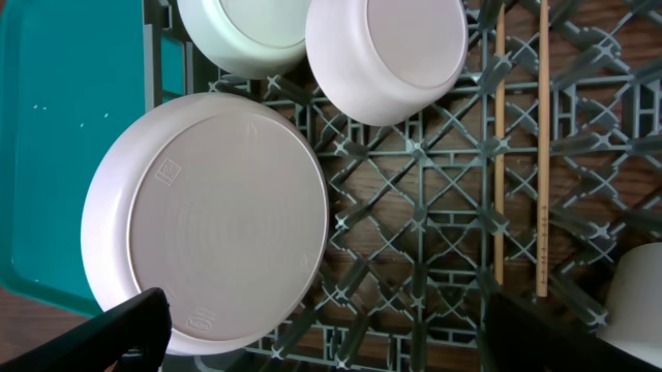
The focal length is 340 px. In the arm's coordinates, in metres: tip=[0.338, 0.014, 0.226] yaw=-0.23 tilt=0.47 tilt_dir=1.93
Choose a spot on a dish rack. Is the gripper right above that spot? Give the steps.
Dish rack: pixel (414, 207)
Where the gripper would land: (395, 211)
Offset right in the image ≈ 0.017 m
Offset up in the image ≈ 0.005 m
Image right, in the arm's axes = (cos(yaw), sin(yaw)) = (cos(-0.23), sin(-0.23)) = (0.974, -0.228)
Image up, in the arm's axes = (-sin(yaw), cos(yaw)) = (0.228, 0.974)
Move = offset right * image right + offset up * image up = 0.017 * (0.974, -0.228) + 0.005 * (0.228, 0.974) = (0.018, 0.001) m
Target = tip + move = (0.338, 0.014) + (0.018, 0.001) = (0.356, 0.015) m
Distance to move = sqrt(0.018^2 + 0.001^2) = 0.018 m
Lined up (within 0.02 m)? 0.018 < 0.02, so yes
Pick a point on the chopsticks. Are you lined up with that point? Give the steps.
Chopsticks: pixel (540, 155)
Where the gripper would land: (395, 211)
Offset right in the image ≈ 0.114 m
Offset up in the image ≈ 0.051 m
Image right, in the arm's axes = (cos(yaw), sin(yaw)) = (cos(-0.23), sin(-0.23)) = (0.974, -0.228)
Image up, in the arm's axes = (-sin(yaw), cos(yaw)) = (0.228, 0.974)
Move = offset right * image right + offset up * image up = 0.114 * (0.974, -0.228) + 0.051 * (0.228, 0.974) = (0.123, 0.024) m
Target = tip + move = (0.338, 0.014) + (0.123, 0.024) = (0.461, 0.038) m
Distance to move = sqrt(0.123^2 + 0.024^2) = 0.125 m
Lined up (within 0.02 m)? 0.125 >= 0.02, so no
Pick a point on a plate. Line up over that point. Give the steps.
Plate: pixel (217, 217)
Where the gripper would land: (395, 211)
Offset right in the image ≈ -0.102 m
Offset up in the image ≈ 0.008 m
Image right, in the arm's axes = (cos(yaw), sin(yaw)) = (cos(-0.23), sin(-0.23)) = (0.974, -0.228)
Image up, in the arm's axes = (-sin(yaw), cos(yaw)) = (0.228, 0.974)
Move = offset right * image right + offset up * image up = -0.102 * (0.974, -0.228) + 0.008 * (0.228, 0.974) = (-0.098, 0.031) m
Target = tip + move = (0.338, 0.014) + (-0.098, 0.031) = (0.240, 0.045) m
Distance to move = sqrt((-0.098)^2 + 0.031^2) = 0.103 m
Lined up before the move (within 0.02 m)? 0.103 >= 0.02, so no
